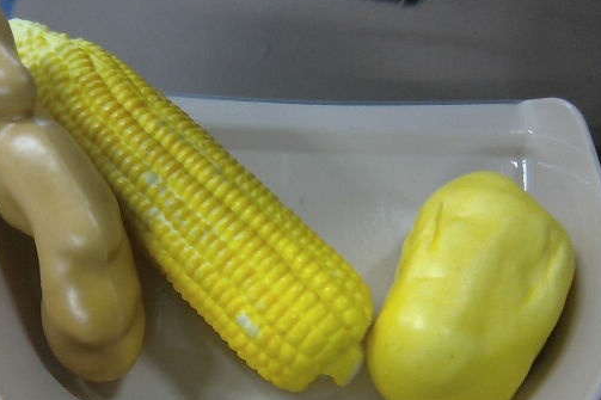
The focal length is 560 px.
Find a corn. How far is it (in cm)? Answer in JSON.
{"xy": [286, 301], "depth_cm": 18.4}
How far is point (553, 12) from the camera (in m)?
0.324
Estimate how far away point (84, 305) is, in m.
0.179
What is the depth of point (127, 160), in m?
0.197
